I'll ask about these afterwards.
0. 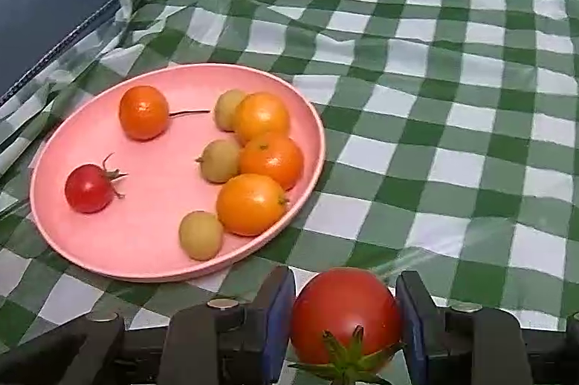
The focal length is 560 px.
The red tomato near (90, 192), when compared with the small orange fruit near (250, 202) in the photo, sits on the left.
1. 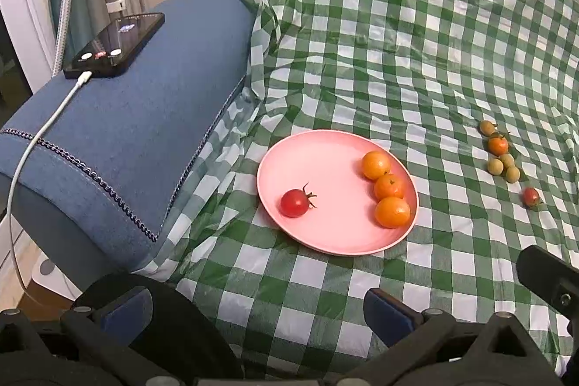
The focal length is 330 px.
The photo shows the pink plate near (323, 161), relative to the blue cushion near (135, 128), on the right.
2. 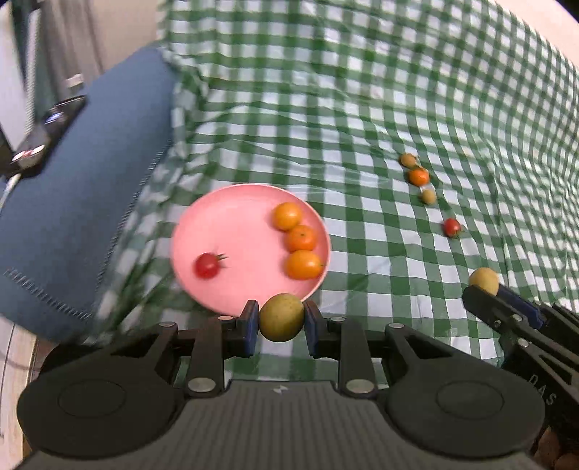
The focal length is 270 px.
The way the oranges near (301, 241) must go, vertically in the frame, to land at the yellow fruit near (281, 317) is down.
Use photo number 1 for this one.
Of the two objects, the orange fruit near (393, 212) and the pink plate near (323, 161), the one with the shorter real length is the orange fruit.
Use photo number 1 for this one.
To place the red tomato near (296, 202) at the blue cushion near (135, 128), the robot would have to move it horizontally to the left in the image.
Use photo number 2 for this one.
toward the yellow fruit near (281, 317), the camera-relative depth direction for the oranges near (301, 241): closer
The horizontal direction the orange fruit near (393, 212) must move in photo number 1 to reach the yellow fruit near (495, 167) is right.
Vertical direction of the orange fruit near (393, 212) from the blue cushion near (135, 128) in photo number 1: down
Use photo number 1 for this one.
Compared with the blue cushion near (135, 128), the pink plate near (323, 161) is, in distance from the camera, farther.
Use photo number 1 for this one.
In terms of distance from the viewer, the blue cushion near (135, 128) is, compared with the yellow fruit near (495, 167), closer.
